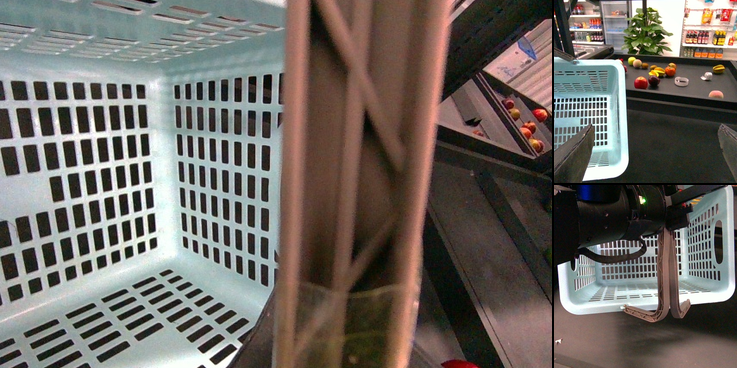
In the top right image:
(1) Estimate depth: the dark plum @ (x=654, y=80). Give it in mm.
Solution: 1092
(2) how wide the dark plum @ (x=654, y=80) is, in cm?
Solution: 8.6
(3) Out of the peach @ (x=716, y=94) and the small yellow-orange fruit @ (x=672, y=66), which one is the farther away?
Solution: small yellow-orange fruit
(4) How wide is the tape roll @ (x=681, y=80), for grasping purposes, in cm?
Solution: 9.9
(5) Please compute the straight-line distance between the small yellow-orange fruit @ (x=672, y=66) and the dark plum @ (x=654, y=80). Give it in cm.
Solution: 29.6
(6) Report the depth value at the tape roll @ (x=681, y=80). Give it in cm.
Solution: 114.3
